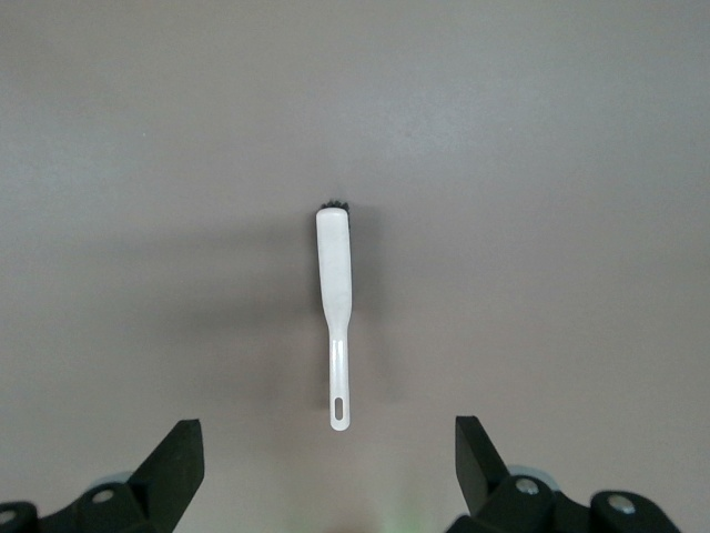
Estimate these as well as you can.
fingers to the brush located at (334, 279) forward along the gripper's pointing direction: 382 millimetres
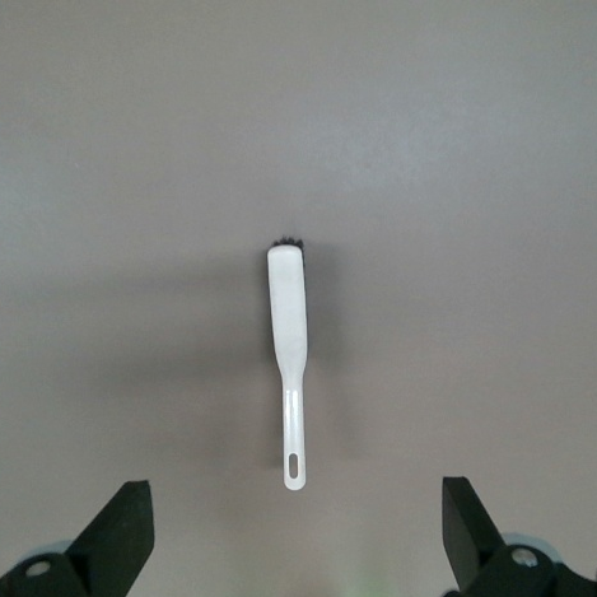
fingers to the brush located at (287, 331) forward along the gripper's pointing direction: 409 millimetres
